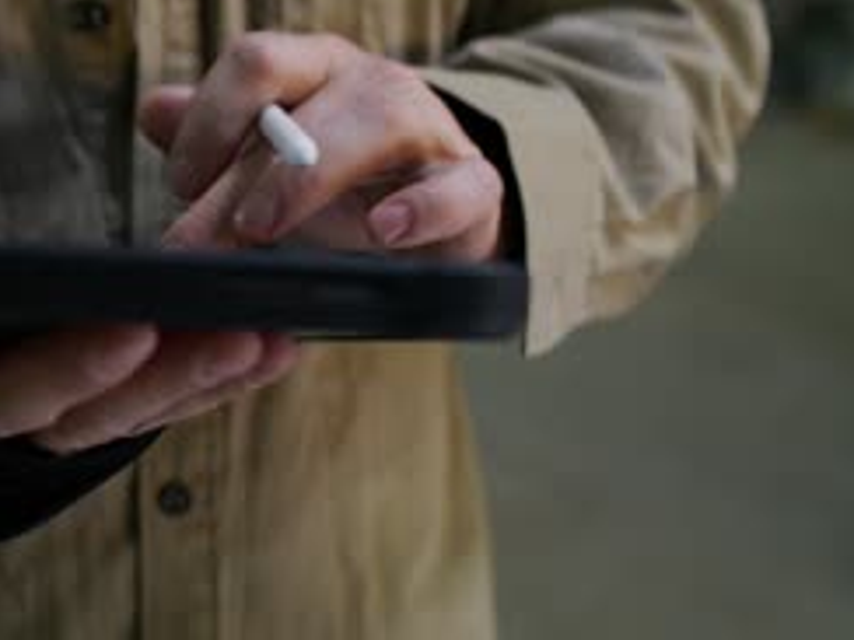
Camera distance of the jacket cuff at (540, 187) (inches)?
35.8 in

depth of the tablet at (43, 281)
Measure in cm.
71.5 cm

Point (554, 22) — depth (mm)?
1011 mm

